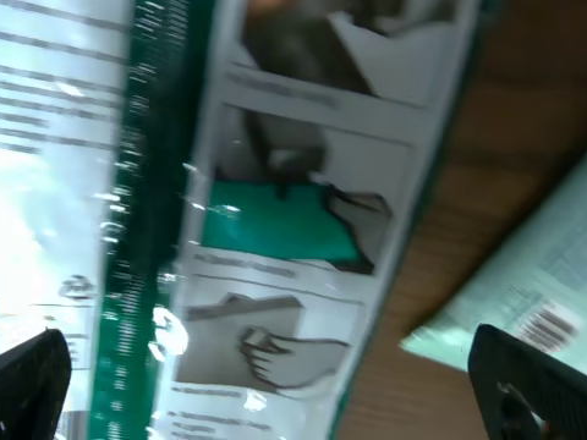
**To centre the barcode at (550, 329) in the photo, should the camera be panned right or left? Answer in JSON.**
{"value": "right"}

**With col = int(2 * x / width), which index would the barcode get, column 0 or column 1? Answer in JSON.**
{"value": "column 1"}

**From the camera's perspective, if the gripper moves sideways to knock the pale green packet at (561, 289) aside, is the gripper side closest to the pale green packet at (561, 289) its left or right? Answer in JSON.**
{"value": "right"}

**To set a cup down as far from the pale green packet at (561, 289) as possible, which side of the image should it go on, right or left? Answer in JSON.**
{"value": "left"}

